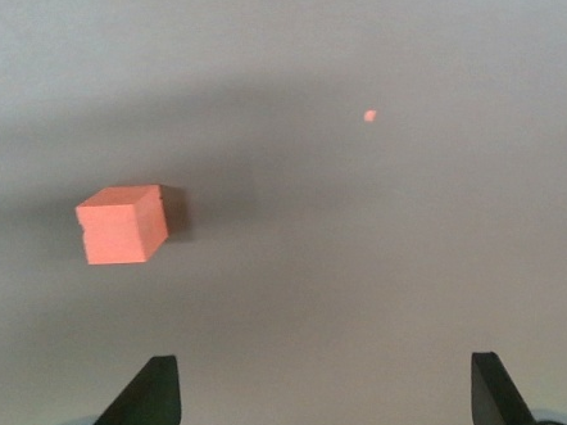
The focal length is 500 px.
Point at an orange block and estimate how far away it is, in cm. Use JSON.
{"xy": [122, 222], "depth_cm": 47.5}
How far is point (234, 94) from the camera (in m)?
0.50
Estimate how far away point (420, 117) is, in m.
0.50
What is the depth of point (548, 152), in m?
0.50
